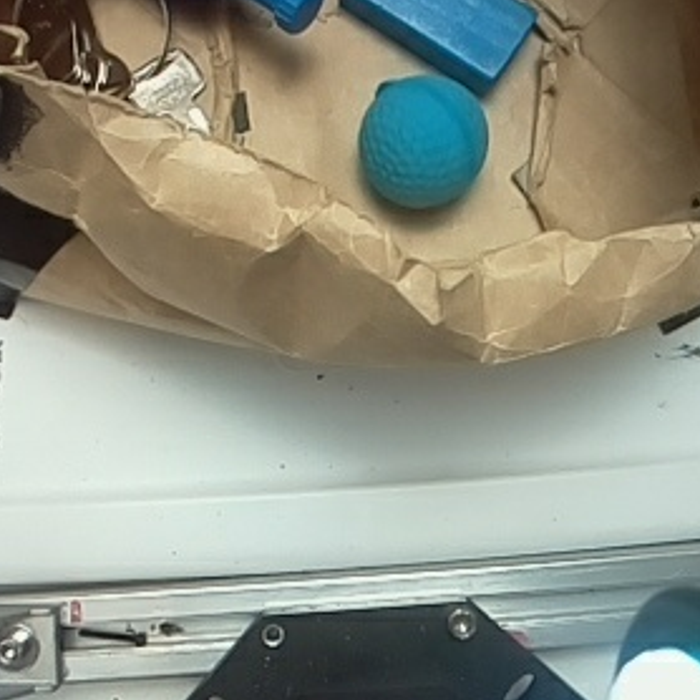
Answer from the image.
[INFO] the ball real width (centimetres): 3.9
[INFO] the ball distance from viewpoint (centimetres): 25.0
